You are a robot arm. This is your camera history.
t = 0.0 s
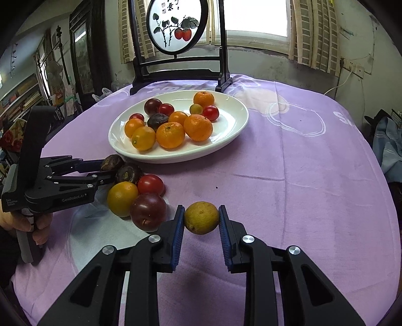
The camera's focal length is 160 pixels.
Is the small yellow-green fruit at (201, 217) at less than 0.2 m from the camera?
yes
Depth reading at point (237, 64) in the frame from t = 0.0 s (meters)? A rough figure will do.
0.86 m
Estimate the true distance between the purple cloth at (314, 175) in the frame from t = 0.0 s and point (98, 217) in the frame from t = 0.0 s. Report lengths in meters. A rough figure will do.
0.30 m
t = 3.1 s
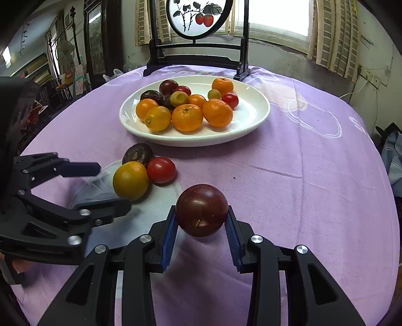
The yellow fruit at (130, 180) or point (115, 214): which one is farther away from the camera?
the yellow fruit at (130, 180)
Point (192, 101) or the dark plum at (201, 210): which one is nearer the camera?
the dark plum at (201, 210)
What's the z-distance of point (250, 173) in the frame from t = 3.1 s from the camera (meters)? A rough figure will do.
0.17 m
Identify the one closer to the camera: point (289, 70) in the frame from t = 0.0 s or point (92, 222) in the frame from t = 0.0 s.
point (92, 222) in the frame from t = 0.0 s
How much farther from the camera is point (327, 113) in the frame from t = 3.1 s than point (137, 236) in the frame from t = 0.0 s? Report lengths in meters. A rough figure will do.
0.12 m
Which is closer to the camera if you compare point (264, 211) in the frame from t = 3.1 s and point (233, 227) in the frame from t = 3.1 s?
point (233, 227) in the frame from t = 3.1 s
